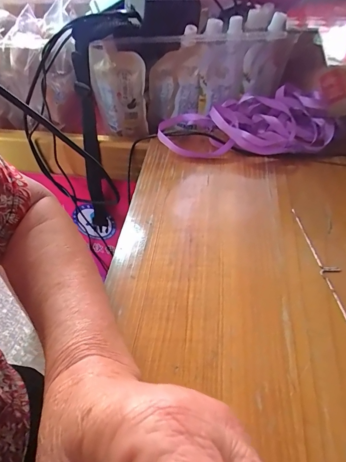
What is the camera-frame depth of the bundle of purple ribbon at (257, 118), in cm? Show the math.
Edge pixels: (157, 129), (335, 119)
Real span across the line of sight ≈ 22.5 cm
Span in pixels = √((335 - 157)² + (129 - 119)²) = 178 px
Focal length ≈ 310 px
Distance = focal length · real span / span in pixels = 310 · 22.5 / 178 = 39.2 cm
